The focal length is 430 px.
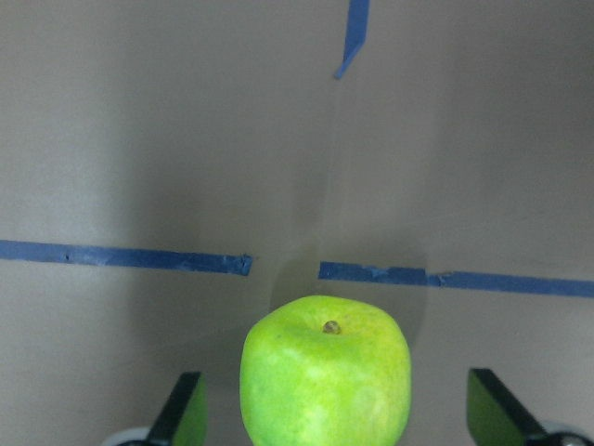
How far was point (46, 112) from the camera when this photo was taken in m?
0.20

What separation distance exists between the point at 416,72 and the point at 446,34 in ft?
0.07

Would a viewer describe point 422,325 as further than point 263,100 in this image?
Yes

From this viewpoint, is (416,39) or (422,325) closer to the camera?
(416,39)

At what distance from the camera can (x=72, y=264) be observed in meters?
0.22

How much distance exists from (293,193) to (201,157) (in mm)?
49

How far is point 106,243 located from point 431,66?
0.19 meters

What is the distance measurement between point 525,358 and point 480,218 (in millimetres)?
91

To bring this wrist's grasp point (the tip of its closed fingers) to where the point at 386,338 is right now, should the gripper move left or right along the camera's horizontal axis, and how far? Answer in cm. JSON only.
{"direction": "right", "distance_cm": 2.6}

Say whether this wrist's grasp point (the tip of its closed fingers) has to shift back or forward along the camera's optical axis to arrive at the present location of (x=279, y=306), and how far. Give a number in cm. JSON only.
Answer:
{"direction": "forward", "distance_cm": 7.3}

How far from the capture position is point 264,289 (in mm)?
231

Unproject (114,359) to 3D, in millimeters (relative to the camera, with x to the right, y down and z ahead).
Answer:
(-100, 73, 233)

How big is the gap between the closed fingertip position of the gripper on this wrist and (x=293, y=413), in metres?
0.02

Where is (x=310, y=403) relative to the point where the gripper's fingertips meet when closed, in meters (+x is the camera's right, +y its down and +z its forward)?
(-0.008, 0.012, 0.007)

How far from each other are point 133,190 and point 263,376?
0.11 metres

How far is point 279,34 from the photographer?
0.672ft

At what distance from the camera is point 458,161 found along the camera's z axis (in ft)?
0.73

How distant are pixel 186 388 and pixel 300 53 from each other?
15.7 centimetres

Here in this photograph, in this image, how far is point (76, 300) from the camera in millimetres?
225

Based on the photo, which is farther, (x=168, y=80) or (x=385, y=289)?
(x=385, y=289)

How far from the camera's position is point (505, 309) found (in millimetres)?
243

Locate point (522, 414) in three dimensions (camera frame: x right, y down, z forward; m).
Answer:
(0.059, 0.050, 0.114)

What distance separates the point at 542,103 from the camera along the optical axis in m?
0.22

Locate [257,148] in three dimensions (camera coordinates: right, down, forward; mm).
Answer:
(-21, -38, 215)

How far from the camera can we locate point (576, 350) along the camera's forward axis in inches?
9.94
